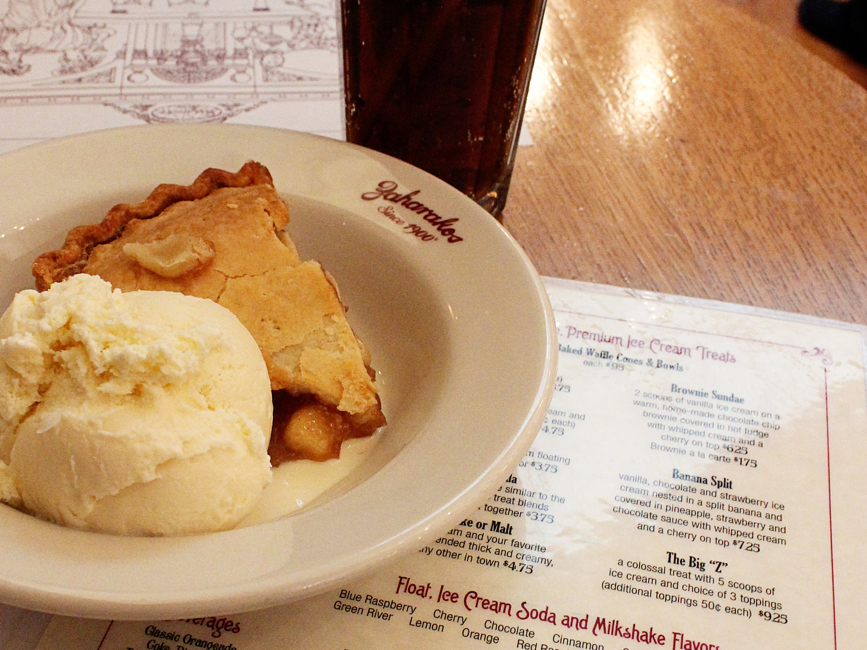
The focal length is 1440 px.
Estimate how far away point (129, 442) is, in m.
0.383
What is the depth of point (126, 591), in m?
0.351
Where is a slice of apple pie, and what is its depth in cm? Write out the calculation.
Location: (248, 283)
Edge pixels: (118, 206), (382, 417)
Size in the image = √((382 − 118)² + (417 − 206)²) = 338 px
Physical size ≈ 10.7 cm
Distance = focal length × physical size ÷ size in the image = 1440 × 10.7 ÷ 338 = 45.6 cm
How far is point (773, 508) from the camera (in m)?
0.444
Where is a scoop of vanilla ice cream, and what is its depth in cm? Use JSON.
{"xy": [126, 409], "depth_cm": 39.3}
